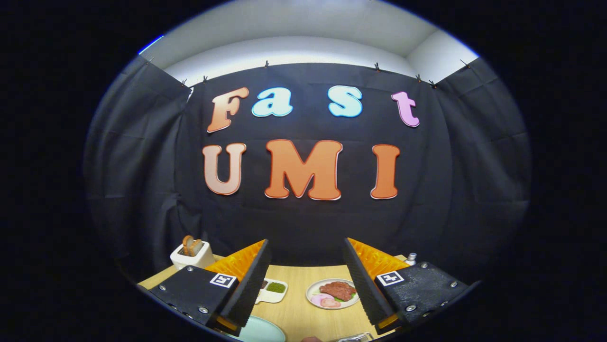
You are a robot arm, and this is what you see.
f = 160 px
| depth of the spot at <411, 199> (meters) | 0.711 |
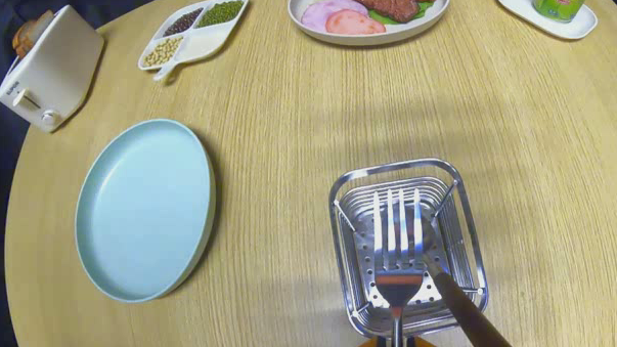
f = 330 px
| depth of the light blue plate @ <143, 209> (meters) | 0.338 |
